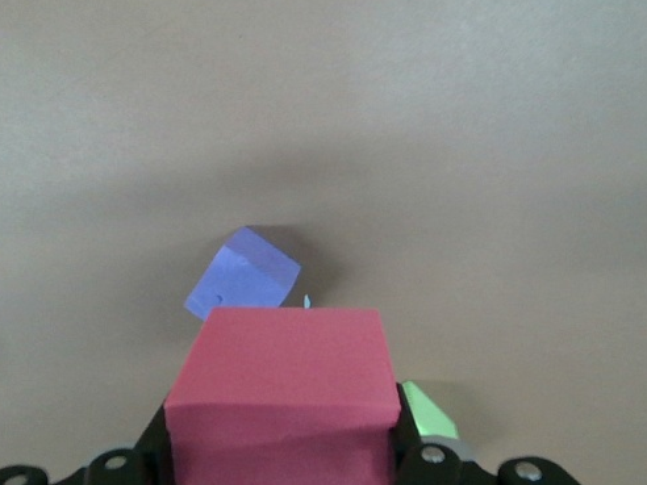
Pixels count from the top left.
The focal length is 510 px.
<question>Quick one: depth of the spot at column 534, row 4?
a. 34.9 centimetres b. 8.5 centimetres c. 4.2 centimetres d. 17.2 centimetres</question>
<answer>a</answer>
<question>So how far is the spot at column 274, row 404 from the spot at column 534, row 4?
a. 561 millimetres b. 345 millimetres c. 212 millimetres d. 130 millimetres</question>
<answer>b</answer>
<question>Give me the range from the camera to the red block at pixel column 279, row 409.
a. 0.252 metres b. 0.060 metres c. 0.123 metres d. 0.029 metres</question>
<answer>c</answer>
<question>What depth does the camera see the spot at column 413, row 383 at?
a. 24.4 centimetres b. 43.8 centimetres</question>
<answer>b</answer>
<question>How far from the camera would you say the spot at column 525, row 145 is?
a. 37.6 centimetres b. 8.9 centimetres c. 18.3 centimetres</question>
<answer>a</answer>
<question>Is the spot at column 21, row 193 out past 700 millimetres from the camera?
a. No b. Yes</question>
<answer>a</answer>
